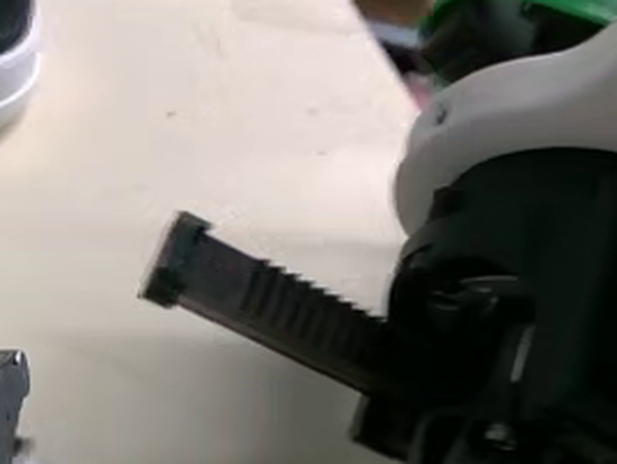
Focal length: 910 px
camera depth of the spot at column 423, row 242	14 cm
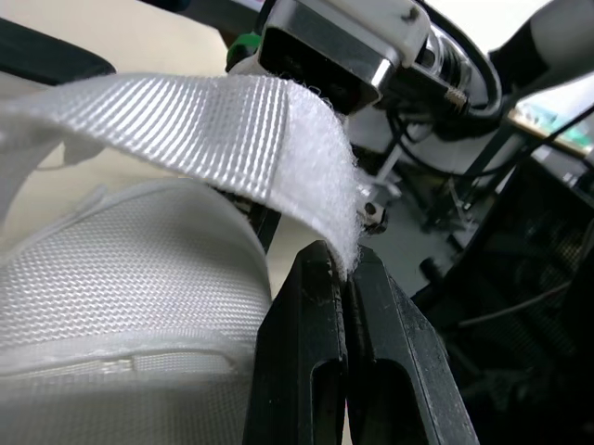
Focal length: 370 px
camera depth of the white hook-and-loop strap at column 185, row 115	6 cm
